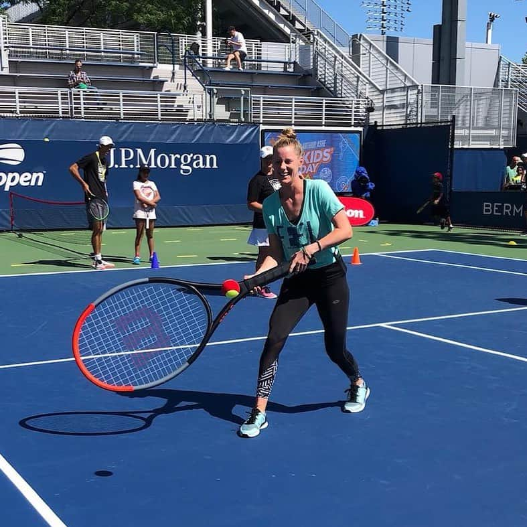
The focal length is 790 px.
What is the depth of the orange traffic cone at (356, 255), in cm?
1338.3
